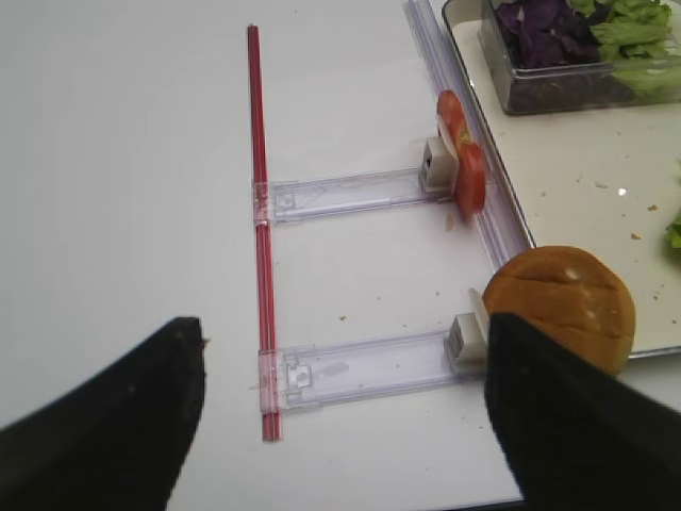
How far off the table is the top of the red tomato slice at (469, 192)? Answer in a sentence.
It reaches 60 millimeters.
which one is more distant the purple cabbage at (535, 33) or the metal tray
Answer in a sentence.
The purple cabbage is more distant.
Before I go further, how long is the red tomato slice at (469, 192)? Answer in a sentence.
I'd guess 54 millimeters.
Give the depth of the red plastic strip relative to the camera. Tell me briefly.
About 317 millimeters from the camera.
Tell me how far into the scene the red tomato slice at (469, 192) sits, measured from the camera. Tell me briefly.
Approximately 353 millimeters.
